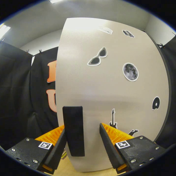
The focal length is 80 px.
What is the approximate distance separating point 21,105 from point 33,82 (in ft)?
1.29

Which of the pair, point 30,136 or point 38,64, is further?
point 38,64

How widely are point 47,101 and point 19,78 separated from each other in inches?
20.83

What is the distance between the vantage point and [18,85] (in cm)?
73.0

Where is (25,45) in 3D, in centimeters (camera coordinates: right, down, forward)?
(-160.2, -130.3, 130.7)

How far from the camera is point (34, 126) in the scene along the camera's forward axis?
759mm

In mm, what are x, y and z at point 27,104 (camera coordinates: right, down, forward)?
(-776, 235, 796)

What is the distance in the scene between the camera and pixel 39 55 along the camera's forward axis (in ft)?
3.23

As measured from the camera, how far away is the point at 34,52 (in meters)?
1.06

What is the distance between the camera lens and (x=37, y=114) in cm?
82.8

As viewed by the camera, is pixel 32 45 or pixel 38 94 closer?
pixel 38 94

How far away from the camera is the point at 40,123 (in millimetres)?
809

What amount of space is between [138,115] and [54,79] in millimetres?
867

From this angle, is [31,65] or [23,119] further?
[31,65]

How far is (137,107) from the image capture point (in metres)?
0.16

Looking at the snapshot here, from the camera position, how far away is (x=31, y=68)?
948 millimetres

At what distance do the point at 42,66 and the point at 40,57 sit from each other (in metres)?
0.22
